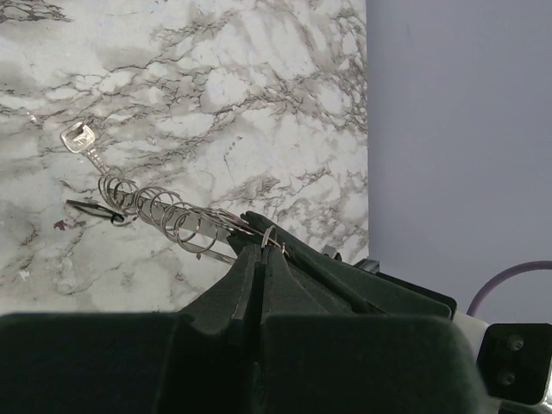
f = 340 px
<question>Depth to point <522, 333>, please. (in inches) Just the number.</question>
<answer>6.7</answer>
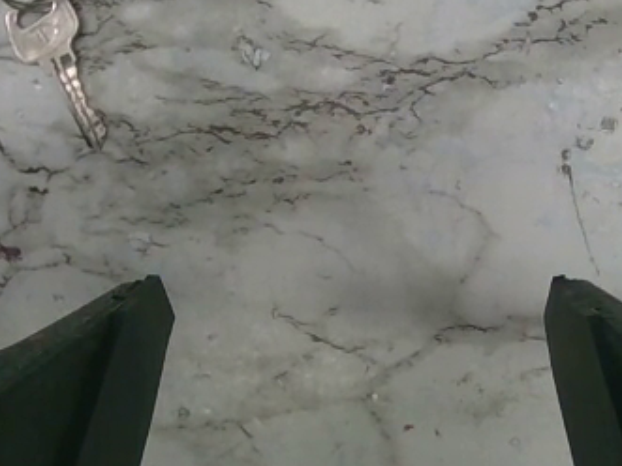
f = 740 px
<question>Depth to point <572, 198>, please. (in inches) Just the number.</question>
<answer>8.1</answer>
